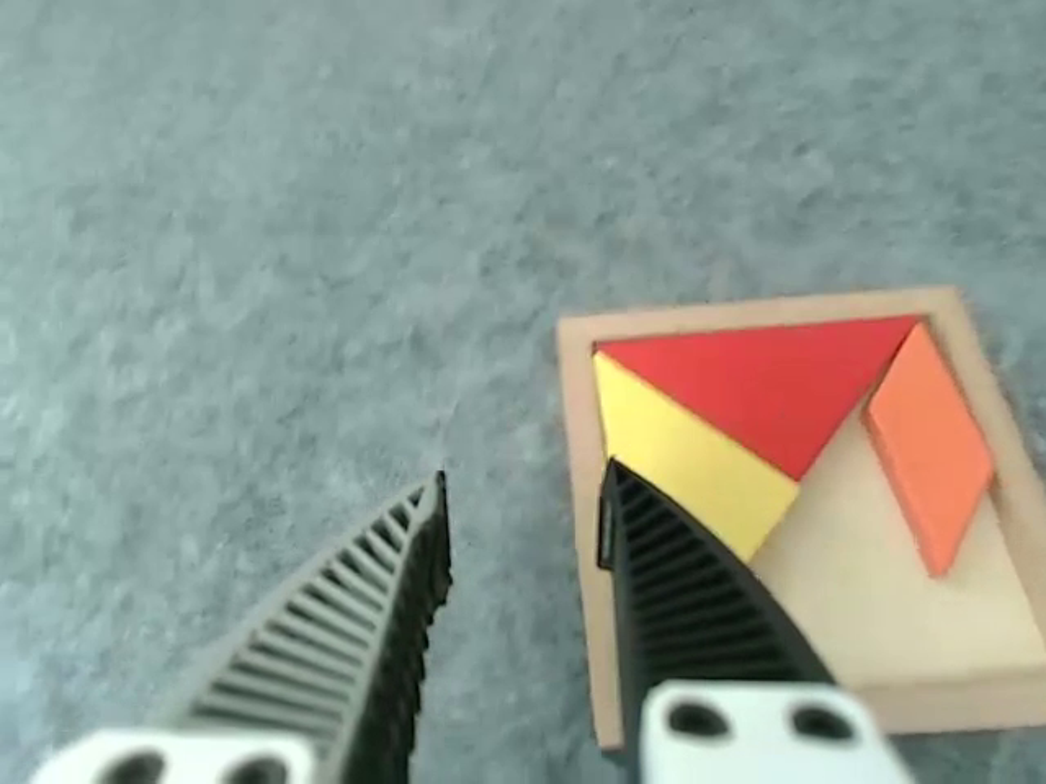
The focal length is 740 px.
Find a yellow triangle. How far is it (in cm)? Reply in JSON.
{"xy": [739, 497], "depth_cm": 19.5}
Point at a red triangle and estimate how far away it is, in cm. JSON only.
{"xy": [778, 387], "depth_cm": 21.0}
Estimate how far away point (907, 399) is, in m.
0.21
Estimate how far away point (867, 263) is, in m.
0.24
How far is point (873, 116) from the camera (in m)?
0.27
